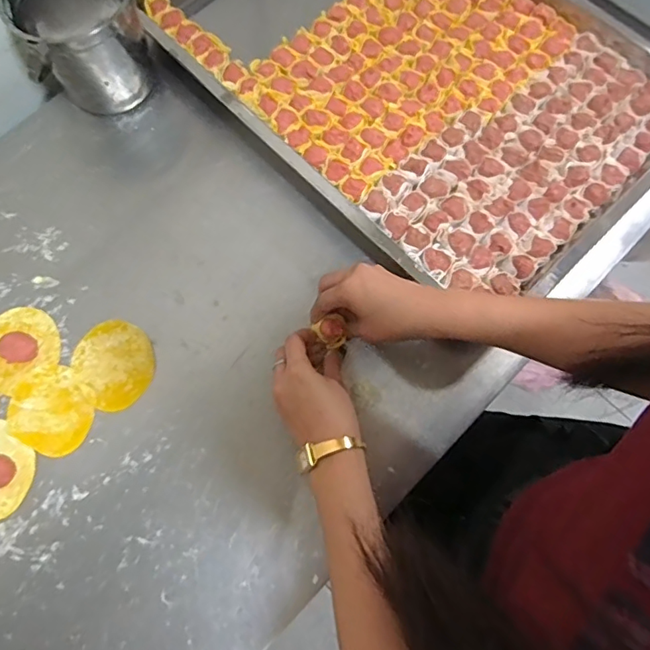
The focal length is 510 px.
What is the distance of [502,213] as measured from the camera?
54.1cm

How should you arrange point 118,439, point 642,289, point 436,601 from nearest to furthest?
point 436,601 < point 118,439 < point 642,289

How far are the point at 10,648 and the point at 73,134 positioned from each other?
524mm

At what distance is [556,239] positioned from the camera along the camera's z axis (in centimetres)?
53.7

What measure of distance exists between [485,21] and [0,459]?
710mm

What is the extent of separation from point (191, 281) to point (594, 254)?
430mm

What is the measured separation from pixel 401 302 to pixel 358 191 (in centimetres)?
16.1

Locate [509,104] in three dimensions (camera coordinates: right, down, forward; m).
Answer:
(0.205, -0.247, 0.576)

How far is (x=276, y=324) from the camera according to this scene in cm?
53.4

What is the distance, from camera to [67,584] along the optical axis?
46.7cm

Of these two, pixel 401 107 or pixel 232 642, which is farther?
pixel 401 107

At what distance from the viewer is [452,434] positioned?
0.516 metres

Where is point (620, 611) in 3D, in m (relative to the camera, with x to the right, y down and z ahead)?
(0.102, 0.099, 0.191)

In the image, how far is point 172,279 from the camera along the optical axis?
540mm

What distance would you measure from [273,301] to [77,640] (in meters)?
0.354

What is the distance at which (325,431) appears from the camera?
43.4cm

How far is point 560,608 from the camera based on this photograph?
0.206 m

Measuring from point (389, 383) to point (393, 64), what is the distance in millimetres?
364

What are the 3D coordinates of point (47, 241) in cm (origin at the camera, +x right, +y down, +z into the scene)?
(-30.7, -9.2, 54.6)

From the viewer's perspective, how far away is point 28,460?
0.491 m

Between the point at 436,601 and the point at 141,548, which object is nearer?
the point at 436,601

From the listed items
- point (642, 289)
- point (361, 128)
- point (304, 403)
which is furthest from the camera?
point (642, 289)

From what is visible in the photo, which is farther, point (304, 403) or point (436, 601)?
point (304, 403)
